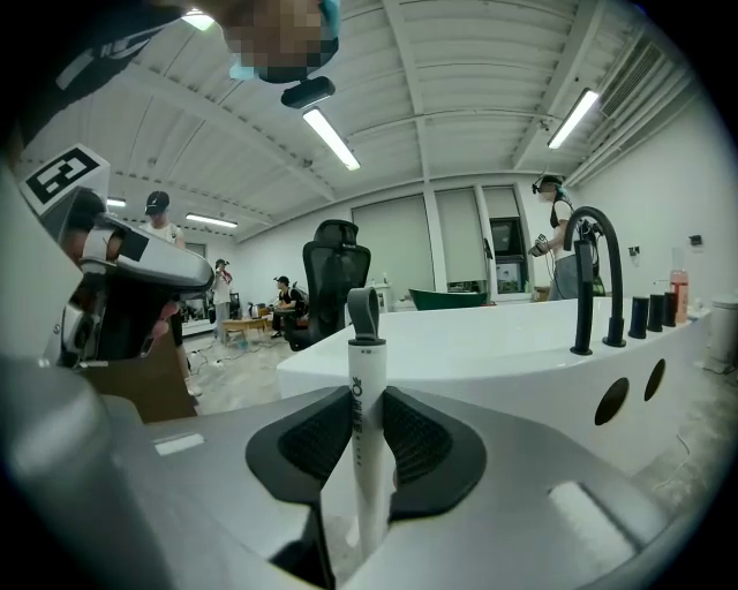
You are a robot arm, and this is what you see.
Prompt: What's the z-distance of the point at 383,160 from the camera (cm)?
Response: 242.7 cm.

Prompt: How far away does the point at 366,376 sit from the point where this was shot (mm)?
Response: 94 mm.

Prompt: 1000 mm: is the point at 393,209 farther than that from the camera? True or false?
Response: True.

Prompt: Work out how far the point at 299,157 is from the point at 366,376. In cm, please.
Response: 311.2 cm.

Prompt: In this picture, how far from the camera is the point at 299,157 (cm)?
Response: 209.1 cm.

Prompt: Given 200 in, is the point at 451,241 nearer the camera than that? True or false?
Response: True.

